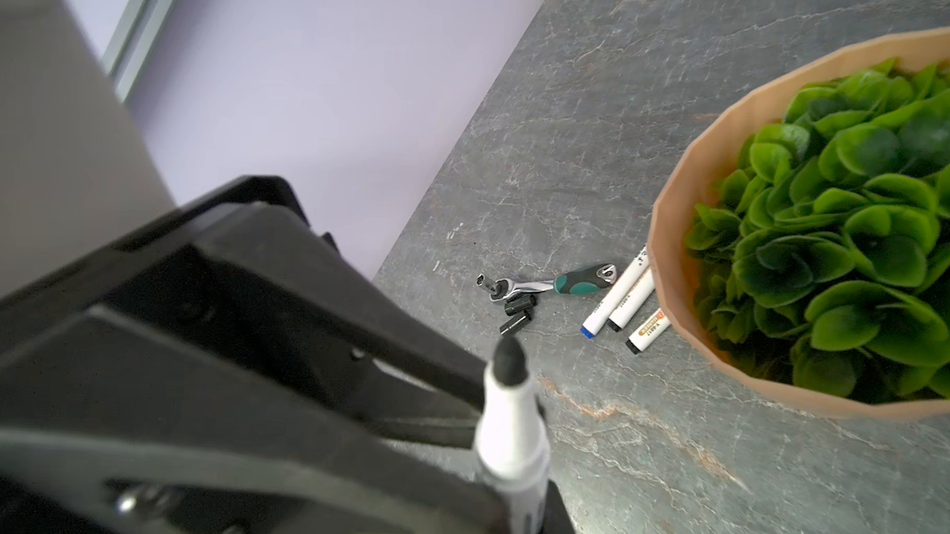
| the tan pot @ 708,162 in-plane end effector correction | Right by 106 millimetres; up by 66 millimetres |
| sideways and up-down fingertip shift to the black cap @ 506,348 | Right by 1 millimetre; up by 60 millimetres |
